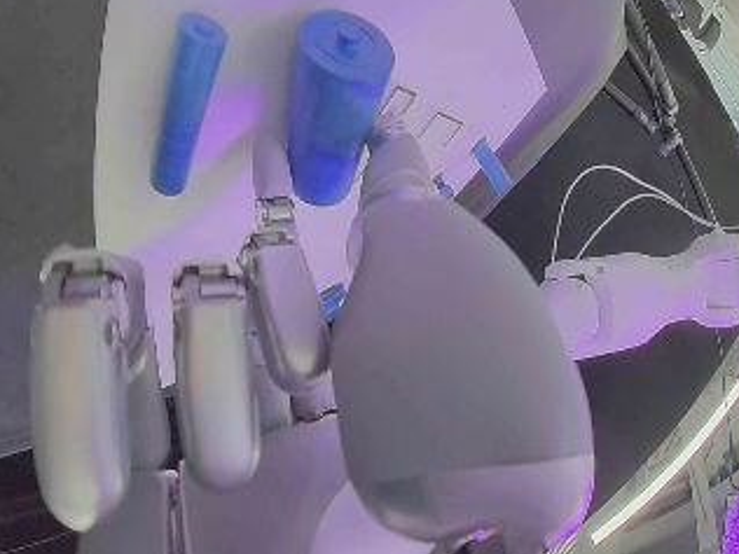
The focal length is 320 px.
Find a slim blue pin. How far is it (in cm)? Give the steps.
Location: (183, 101)
Opposite edges: (168, 195), (205, 17)
Apparent size = √((205 - 168)² + (195 - 17)²) = 182 px
Real size ≈ 4.9 cm
Distance from the camera = focal length × real size / apparent size = 320 × 4.9 / 182 = 8.6 cm
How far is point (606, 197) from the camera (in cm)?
57.5
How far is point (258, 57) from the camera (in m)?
0.100
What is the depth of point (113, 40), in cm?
6.7
